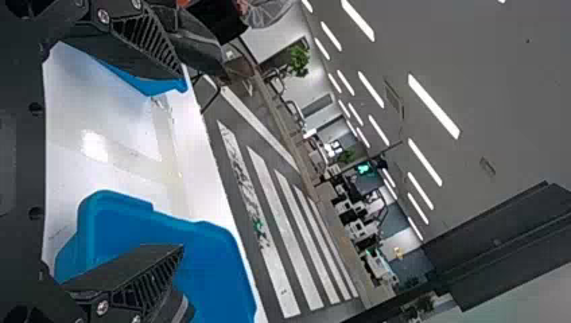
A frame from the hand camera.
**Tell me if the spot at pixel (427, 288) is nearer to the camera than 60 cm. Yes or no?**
no

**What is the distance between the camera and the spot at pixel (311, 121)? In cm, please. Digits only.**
736.0

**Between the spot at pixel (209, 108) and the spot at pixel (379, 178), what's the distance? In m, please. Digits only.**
5.785

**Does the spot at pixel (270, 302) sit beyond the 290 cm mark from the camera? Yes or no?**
no

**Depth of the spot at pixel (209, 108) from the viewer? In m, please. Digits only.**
3.561

